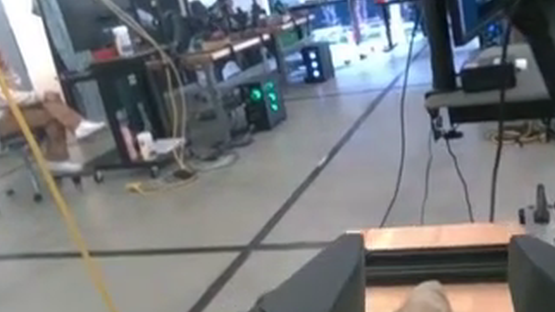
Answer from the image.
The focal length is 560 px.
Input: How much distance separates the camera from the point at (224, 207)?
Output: 386.1 cm
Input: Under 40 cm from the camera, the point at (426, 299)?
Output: No
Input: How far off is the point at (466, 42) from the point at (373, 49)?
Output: 495.8 cm
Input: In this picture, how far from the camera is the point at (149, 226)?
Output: 382.9 cm
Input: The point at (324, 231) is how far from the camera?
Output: 313.0 cm
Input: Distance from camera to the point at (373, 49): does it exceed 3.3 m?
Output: Yes
